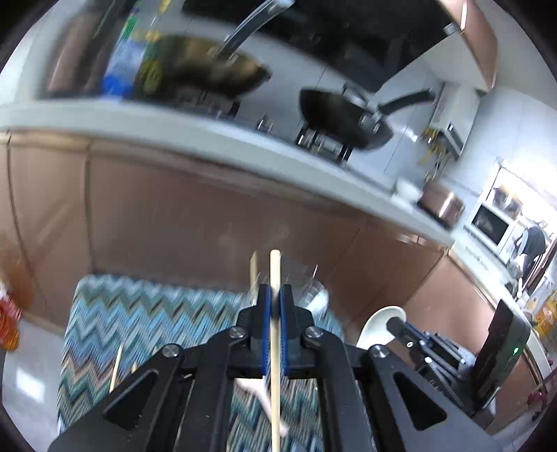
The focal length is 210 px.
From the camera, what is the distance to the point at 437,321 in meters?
0.683

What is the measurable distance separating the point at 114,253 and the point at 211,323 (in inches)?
9.63

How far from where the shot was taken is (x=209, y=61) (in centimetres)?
32.3

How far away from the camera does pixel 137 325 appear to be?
1.006ft

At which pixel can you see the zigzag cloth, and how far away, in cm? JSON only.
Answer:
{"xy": [115, 313], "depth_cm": 29.8}

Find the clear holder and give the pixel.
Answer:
[313,296]

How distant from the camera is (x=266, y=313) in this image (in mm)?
93

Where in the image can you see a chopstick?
(275, 348)

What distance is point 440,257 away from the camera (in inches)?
28.55

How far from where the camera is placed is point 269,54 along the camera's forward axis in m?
0.622

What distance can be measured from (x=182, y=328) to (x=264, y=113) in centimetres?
80.4

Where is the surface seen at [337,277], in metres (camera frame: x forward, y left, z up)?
(0.554, -0.167, -0.118)

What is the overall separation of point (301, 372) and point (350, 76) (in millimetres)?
1015

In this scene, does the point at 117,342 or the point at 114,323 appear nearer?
the point at 117,342

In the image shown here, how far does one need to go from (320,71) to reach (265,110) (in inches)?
12.15

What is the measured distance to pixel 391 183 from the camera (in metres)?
1.152

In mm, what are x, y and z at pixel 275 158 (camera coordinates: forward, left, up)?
(314, 0, 117)

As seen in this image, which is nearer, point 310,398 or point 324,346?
point 324,346

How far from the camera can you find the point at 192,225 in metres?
0.352
